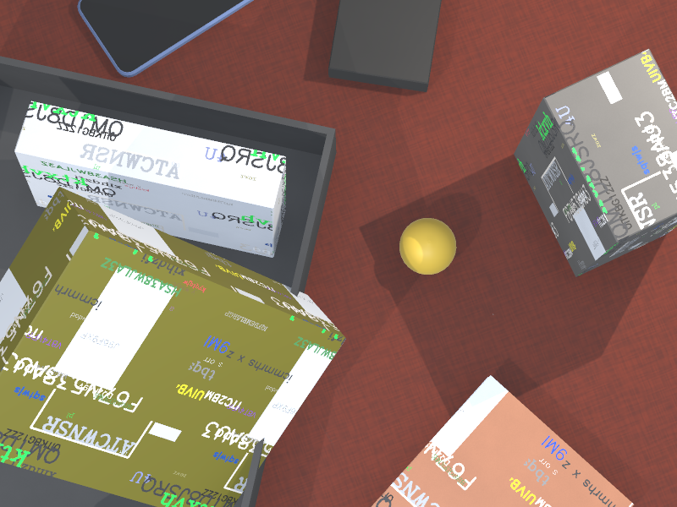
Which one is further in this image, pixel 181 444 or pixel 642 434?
pixel 642 434

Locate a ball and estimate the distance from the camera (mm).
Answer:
[427,246], 1009 mm

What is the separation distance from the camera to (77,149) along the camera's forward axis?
957mm

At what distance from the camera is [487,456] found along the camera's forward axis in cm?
100.8

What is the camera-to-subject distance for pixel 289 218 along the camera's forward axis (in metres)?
1.050

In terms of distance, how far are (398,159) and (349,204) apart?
0.158 feet

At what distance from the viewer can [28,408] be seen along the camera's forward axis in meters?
0.859

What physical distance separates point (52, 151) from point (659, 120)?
386 mm

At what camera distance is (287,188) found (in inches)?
41.45

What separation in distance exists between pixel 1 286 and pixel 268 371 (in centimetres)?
17.5

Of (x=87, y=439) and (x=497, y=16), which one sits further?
(x=497, y=16)

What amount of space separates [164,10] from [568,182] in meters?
0.330

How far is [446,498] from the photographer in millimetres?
1004

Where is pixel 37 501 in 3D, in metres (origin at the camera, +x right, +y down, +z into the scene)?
(-0.209, 0.172, 1.021)

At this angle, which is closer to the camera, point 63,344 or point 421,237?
point 63,344

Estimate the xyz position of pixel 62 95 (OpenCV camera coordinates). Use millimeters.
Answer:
(-198, -113, 1053)

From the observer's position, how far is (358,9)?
41.33 inches

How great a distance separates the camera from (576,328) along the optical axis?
1040 millimetres
